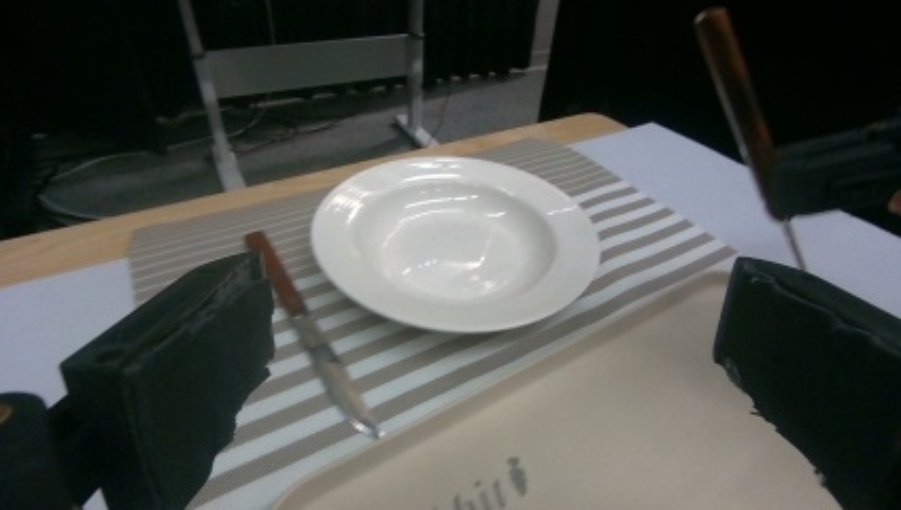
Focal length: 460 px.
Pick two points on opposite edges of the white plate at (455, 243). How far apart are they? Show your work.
True span ≈ 20.6 cm
Opposite edges: (313, 244), (598, 244)
Span in pixels = 598 - 313 = 285 px
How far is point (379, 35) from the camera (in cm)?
203.1
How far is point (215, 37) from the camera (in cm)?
164.6
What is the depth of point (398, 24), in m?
2.049
